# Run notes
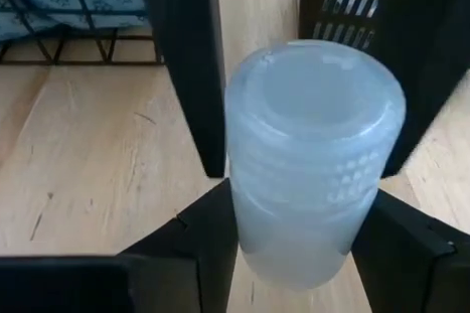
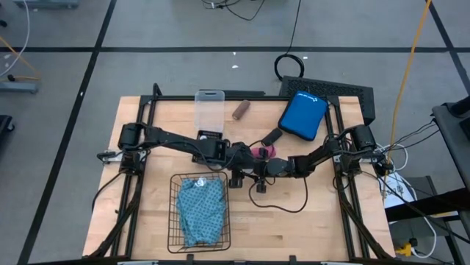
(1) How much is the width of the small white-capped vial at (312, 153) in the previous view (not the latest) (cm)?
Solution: About 3 centimeters
